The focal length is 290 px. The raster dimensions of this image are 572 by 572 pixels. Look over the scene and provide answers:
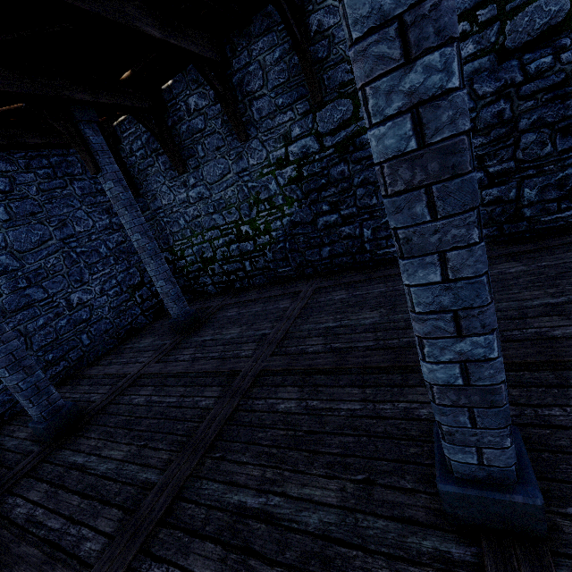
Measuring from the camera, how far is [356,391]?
11.1ft

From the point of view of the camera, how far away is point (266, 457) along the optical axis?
2.98 meters

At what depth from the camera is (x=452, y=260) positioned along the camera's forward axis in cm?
131

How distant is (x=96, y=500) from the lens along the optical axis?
10.7 ft

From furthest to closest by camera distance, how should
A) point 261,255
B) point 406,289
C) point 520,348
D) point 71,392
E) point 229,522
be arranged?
point 261,255, point 71,392, point 520,348, point 229,522, point 406,289

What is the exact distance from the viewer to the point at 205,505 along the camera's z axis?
2.73m

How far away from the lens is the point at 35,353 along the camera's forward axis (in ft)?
22.5

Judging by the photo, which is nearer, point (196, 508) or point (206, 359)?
point (196, 508)

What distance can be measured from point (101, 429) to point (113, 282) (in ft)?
17.6

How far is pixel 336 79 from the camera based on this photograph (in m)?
6.10

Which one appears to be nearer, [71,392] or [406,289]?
[406,289]

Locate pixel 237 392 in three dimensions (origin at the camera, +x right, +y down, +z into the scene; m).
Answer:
(-0.71, 1.55, 4.14)

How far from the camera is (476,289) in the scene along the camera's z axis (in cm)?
132

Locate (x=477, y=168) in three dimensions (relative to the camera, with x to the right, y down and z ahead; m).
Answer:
(3.69, -2.26, 5.51)

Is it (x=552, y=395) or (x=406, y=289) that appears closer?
(x=406, y=289)

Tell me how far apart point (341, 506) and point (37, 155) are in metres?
10.2

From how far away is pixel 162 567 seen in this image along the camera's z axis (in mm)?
2342

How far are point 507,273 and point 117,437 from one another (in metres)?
6.55

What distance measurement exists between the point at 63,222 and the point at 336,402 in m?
8.63

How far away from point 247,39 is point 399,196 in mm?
7379

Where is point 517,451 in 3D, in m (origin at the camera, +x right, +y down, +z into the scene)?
(1.50, 1.08, 1.86)

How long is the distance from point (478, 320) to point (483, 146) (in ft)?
18.3

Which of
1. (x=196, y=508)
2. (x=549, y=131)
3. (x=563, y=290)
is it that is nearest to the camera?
(x=196, y=508)
